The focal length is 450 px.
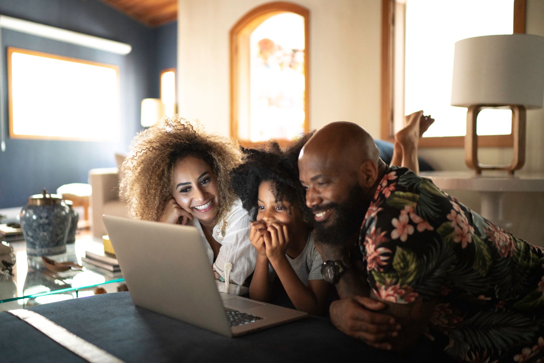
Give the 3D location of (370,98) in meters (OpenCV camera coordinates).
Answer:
(0.81, -0.68, 3.72)

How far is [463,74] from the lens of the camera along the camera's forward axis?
235 cm

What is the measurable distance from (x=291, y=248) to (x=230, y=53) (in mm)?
3898

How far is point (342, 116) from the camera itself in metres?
3.93

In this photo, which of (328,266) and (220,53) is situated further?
(220,53)

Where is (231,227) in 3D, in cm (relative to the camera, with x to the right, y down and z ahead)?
(-13, 14, 142)

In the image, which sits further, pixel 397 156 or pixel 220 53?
pixel 220 53

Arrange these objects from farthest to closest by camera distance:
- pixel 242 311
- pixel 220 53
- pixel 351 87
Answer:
1. pixel 220 53
2. pixel 351 87
3. pixel 242 311

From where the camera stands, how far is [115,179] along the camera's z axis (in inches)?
163

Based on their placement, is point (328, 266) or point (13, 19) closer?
point (328, 266)

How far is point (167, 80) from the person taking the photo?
752 centimetres

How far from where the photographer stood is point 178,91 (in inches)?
266

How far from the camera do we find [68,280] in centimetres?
176

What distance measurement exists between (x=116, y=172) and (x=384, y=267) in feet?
12.5

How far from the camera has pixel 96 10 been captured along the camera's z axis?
6887 mm

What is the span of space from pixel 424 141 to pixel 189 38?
3223 millimetres

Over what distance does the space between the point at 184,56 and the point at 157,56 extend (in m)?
2.50

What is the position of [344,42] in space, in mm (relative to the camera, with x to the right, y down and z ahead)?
(621, -1196, 3889)

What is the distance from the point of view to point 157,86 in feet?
25.1

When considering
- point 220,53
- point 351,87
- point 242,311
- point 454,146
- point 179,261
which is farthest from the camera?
point 220,53

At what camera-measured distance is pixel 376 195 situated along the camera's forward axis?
0.88 m

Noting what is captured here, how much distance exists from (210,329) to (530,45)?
2132mm

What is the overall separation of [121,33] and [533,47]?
6.45m
